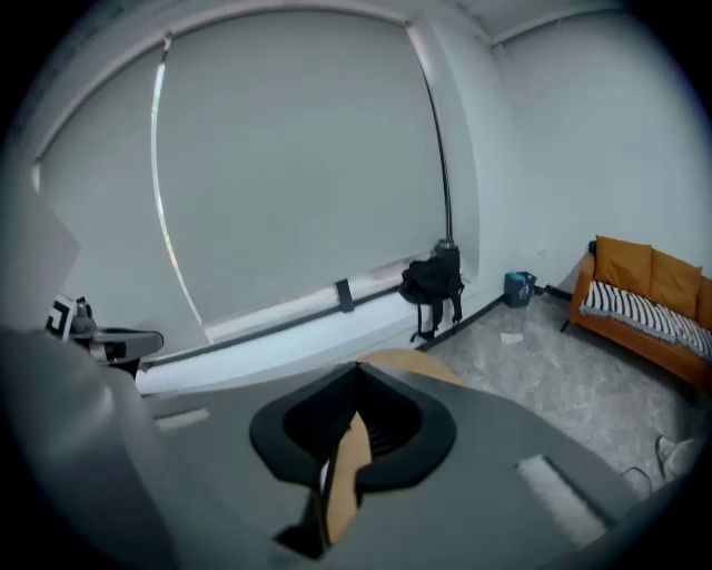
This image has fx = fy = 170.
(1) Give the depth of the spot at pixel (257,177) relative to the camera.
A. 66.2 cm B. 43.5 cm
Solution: A.
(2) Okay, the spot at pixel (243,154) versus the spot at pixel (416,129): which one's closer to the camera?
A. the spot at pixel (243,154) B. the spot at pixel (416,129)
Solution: A.
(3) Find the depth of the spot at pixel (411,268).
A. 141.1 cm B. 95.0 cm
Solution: B.
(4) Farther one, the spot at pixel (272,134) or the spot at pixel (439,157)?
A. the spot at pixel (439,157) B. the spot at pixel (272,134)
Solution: A.
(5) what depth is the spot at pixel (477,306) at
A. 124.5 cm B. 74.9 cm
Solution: A.
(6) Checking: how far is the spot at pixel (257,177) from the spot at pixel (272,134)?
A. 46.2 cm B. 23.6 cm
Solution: B.
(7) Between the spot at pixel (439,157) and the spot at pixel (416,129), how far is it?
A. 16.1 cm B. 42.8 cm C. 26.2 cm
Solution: C.
